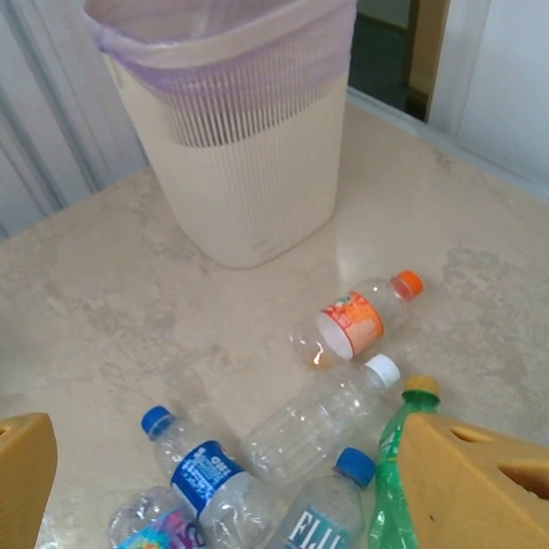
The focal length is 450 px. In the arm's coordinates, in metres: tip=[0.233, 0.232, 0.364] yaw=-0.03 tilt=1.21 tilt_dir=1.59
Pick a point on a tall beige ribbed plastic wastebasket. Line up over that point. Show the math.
Tall beige ribbed plastic wastebasket: pixel (244, 184)
Where the gripper would land: below the image
Gap right in the image ≈ -0.012 m
Gap up in the image ≈ 0.353 m
Image right, in the arm's axes = (cos(yaw), sin(yaw)) = (cos(-0.03), sin(-0.03)) = (1.000, -0.030)
Image up, in the arm's axes = (-sin(yaw), cos(yaw)) = (0.030, 1.000)
Move = gap right * image right + gap up * image up = -0.012 * (1.000, -0.030) + 0.353 * (0.030, 1.000) = (-0.001, 0.353) m
New position = tip + move = (0.233, 0.232) + (-0.001, 0.353) = (0.232, 0.585) m
Length of the move = sqrt((-0.001)^2 + 0.353^2) = 0.353 m
Lined up before the move (within 0.02 m)? 0.353 >= 0.02, so no
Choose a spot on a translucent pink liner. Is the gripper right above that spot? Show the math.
Translucent pink liner: pixel (205, 71)
Where the gripper would land: below the image
Gap right in the image ≈ -0.029 m
Gap up in the image ≈ 0.335 m
Image right, in the arm's axes = (cos(yaw), sin(yaw)) = (cos(-0.03), sin(-0.03)) = (1.000, -0.030)
Image up, in the arm's axes = (-sin(yaw), cos(yaw)) = (0.030, 1.000)
Move = gap right * image right + gap up * image up = -0.029 * (1.000, -0.030) + 0.335 * (0.030, 1.000) = (-0.019, 0.336) m
New position = tip + move = (0.233, 0.232) + (-0.019, 0.336) = (0.214, 0.568) m
Length of the move = sqrt((-0.019)^2 + 0.336^2) = 0.337 m
Lined up (within 0.02 m)? 0.337 >= 0.02, so no
